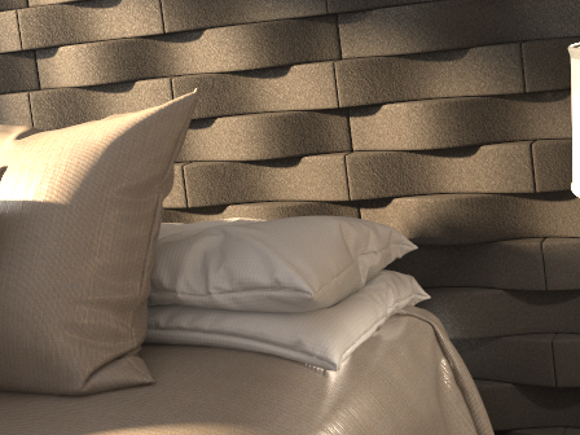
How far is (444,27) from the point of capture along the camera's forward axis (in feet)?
7.41

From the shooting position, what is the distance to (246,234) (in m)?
2.15

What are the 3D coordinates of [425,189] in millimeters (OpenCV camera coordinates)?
(283, -59, 2385)

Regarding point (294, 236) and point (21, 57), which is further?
point (21, 57)

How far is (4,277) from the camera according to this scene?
1949 millimetres

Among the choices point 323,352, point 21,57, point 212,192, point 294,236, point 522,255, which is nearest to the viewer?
point 323,352

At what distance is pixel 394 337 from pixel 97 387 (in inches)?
23.0

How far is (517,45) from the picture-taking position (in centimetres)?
220

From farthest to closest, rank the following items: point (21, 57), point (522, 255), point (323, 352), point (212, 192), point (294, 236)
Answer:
1. point (21, 57)
2. point (212, 192)
3. point (522, 255)
4. point (294, 236)
5. point (323, 352)

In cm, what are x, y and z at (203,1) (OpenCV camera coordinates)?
(-19, -48, 249)

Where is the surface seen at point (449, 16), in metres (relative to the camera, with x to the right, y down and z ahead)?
(0.32, -0.40, 2.25)

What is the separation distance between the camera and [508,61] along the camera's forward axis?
7.29 ft

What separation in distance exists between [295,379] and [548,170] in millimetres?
680

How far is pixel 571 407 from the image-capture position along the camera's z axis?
92.9 inches

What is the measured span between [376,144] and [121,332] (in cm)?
73

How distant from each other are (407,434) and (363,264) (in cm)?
39

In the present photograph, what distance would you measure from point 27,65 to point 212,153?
0.55 m

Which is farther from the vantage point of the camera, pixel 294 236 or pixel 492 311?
pixel 492 311

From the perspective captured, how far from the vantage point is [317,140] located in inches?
96.9

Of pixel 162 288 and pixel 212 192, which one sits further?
pixel 212 192

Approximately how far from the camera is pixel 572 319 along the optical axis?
2.32 metres

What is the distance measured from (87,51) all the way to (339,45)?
0.62m

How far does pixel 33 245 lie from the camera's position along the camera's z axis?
1.95m
